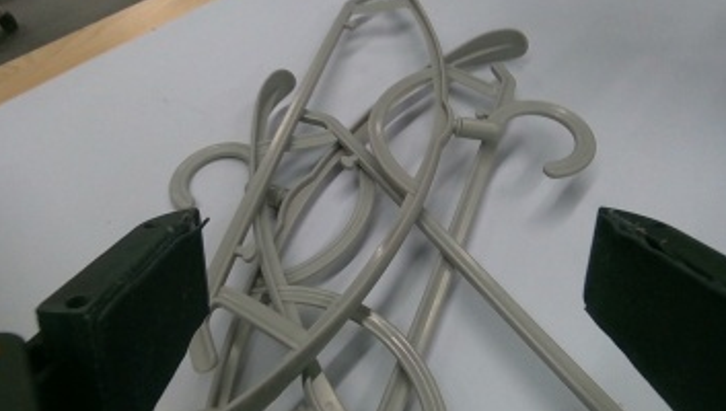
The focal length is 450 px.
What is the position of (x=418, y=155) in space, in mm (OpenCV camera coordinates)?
(37, -34, 303)

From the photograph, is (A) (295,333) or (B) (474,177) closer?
(A) (295,333)

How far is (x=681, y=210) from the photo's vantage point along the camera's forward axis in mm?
273

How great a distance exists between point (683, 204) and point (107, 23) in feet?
1.661

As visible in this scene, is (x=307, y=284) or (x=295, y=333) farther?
(x=307, y=284)

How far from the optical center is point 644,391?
21.0cm

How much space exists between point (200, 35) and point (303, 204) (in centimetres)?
22.3

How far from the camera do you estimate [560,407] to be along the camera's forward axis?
0.675ft

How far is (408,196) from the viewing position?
0.248 meters

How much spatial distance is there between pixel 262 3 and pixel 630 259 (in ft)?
1.396

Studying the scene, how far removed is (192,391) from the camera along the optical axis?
0.211m

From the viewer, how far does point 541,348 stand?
0.214m

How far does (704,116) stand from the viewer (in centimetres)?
32.3

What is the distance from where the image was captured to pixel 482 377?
0.703 ft

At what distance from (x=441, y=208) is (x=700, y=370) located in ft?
0.677

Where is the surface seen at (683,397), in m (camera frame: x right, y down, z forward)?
(0.052, 0.031, 0.074)

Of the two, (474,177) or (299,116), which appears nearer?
(474,177)
